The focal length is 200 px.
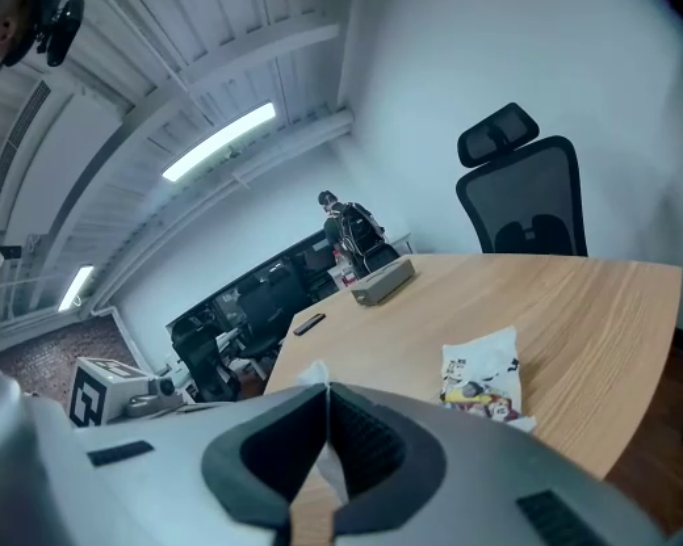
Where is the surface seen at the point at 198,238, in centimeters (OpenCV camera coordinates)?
(-224.9, -59.1, 271.2)

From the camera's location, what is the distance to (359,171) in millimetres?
2634

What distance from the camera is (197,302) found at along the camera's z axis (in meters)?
2.79

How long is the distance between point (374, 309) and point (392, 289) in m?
0.12

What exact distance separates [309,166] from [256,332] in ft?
8.15

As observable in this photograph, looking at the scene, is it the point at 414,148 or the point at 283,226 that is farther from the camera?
the point at 283,226

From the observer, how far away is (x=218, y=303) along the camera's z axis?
10.093 ft

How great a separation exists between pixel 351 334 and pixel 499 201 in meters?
0.80

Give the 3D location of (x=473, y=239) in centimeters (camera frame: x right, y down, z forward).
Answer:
(110.7, -29.3, 151.5)

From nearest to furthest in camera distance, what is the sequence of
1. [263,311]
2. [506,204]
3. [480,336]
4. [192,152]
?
[480,336] → [506,204] → [192,152] → [263,311]

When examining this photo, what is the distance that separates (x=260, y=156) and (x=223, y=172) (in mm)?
560

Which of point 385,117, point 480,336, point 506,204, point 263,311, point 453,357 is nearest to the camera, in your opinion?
point 453,357

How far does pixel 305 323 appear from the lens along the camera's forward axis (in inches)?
33.72

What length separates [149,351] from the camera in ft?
8.81

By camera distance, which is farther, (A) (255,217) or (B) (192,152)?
(A) (255,217)

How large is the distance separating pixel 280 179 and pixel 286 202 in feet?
1.27

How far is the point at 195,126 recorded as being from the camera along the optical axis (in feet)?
5.21

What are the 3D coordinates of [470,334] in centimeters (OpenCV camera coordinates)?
(23.2, 10.5, 31.3)

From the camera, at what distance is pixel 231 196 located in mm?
2724

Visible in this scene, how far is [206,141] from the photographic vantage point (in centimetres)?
134.8

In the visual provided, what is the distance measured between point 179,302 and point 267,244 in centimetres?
187.7

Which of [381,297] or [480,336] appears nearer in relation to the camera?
[480,336]

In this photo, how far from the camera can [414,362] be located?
0.32m
